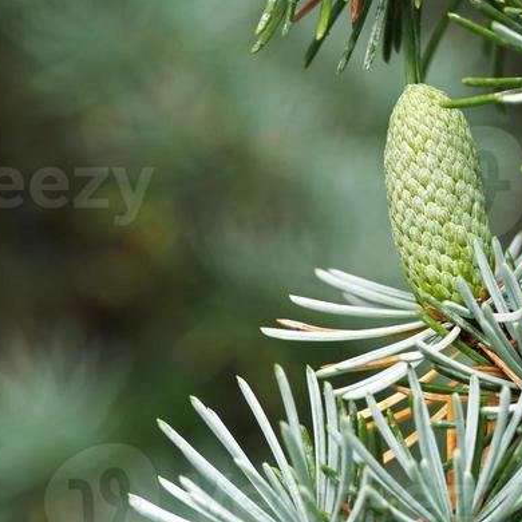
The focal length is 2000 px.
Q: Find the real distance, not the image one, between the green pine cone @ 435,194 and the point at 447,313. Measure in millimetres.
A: 21 millimetres
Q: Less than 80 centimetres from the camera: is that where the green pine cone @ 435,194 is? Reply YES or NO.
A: YES
